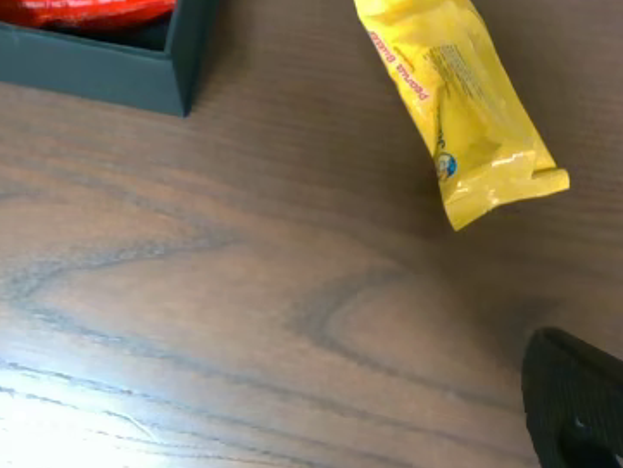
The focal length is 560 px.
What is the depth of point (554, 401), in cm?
8.2
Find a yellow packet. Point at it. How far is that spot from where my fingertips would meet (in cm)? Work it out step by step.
Where the fingertips would meet: at (240, 374), depth ≈ 9.5 cm
Yellow packet: at (425, 25), depth ≈ 27.2 cm
Ahead = object depth - fingertip depth = 27.2 - 9.5 = 17.7 cm
Right of the fingertips ≈ 9.0 cm
Down from the fingertips ≈ -10.5 cm
Distance = √(ahead² + right² + down²) = √(17.7² + 9.0² + (-10.5)²) = 22.5 cm
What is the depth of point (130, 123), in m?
0.28
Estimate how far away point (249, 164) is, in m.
0.28
